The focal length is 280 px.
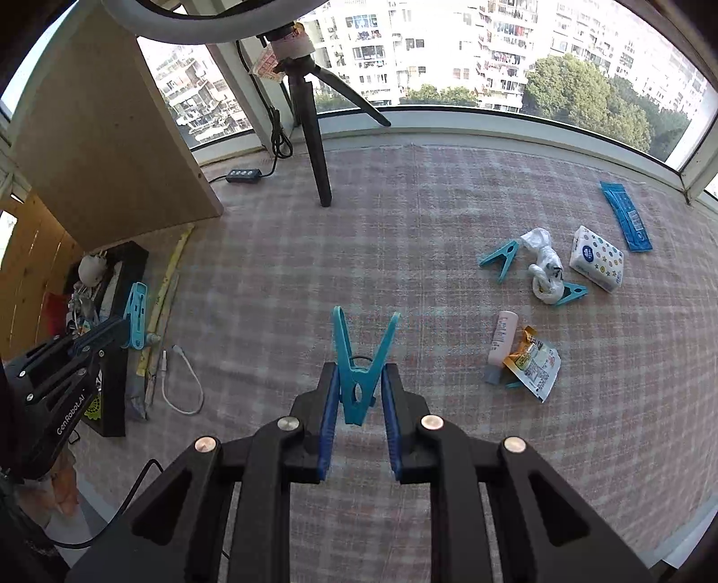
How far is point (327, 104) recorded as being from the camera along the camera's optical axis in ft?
1.149

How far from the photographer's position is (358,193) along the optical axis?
333 millimetres

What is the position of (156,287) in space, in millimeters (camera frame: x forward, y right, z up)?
(351, -321, 18)

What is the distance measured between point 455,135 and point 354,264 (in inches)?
10.14

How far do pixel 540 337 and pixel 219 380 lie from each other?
14.22 inches

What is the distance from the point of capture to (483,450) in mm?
68

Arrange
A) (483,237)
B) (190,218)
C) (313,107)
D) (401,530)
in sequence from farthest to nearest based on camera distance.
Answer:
1. (190,218)
2. (483,237)
3. (313,107)
4. (401,530)

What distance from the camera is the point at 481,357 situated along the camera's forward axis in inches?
9.81

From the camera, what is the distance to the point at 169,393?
0.960ft

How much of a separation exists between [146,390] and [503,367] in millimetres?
452

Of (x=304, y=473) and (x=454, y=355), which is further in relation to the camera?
(x=454, y=355)

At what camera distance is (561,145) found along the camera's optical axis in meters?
0.302

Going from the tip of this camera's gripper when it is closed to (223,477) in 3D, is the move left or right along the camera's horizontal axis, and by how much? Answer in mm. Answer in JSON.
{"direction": "left", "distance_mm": 42}

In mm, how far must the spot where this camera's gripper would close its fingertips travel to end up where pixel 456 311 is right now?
170

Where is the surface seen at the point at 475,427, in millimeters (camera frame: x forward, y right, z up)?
(228, 111, -123)

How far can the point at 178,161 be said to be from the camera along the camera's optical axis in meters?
0.274

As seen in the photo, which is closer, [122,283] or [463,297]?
[463,297]

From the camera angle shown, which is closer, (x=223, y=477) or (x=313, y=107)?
(x=223, y=477)

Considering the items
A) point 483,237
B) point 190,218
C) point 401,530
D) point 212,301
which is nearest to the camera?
point 401,530

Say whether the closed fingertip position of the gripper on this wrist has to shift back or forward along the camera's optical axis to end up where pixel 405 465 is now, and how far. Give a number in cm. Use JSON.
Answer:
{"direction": "back", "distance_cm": 6.2}

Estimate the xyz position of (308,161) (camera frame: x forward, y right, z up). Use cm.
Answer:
(36.9, -7.6, 20.4)

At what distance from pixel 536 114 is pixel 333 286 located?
41.6 cm

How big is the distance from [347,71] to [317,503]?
1.773ft

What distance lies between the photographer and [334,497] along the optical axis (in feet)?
0.744

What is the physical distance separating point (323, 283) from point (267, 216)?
13.5 cm

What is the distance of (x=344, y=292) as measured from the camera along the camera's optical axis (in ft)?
0.964

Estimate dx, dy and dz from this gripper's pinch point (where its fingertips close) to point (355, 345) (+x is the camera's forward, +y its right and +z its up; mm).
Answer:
(145, -6, -10)
